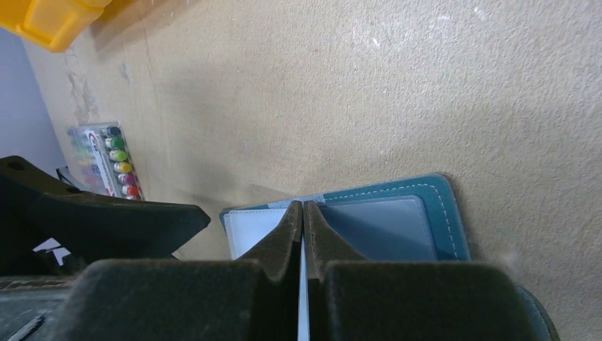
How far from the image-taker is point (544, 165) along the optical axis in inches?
3.42

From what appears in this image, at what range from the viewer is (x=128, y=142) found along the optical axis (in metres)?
0.291

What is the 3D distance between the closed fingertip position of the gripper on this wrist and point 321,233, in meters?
0.050

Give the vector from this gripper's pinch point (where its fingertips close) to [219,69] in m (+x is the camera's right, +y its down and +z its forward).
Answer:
(-0.046, -0.073, 0.018)

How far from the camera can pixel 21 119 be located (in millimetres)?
490

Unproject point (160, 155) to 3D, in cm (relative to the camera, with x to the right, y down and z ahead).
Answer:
(-12.2, -1.7, 25.5)

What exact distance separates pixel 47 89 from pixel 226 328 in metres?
0.560

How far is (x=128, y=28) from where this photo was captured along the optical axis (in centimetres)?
22.0

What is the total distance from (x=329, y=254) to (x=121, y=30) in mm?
244

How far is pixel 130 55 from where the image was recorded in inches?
9.09

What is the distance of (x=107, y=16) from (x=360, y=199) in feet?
0.808

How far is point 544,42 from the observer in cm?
7.8

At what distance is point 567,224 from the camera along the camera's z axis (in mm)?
88

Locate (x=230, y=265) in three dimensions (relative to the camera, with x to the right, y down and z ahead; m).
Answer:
(-0.008, 0.010, 0.034)

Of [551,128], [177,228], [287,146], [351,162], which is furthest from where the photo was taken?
[177,228]

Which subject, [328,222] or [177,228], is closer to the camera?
[328,222]

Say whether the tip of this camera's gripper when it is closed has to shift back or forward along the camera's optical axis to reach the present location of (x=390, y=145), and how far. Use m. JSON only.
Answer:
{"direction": "back", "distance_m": 0.033}

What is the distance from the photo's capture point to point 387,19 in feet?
0.335

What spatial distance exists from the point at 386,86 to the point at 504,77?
1.43 inches

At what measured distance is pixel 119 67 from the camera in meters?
0.251

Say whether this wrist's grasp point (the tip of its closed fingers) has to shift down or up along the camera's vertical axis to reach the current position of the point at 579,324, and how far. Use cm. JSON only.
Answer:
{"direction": "down", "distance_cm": 3.1}

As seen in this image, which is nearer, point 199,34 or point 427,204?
point 427,204

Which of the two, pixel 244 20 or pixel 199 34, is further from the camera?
pixel 199 34

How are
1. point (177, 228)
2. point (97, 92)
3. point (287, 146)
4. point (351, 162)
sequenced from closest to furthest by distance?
point (351, 162), point (287, 146), point (177, 228), point (97, 92)

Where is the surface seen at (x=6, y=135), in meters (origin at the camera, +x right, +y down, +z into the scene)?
(-0.475, -0.064, 0.481)

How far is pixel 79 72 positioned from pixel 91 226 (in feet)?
0.771

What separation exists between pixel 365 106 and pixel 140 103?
207 mm
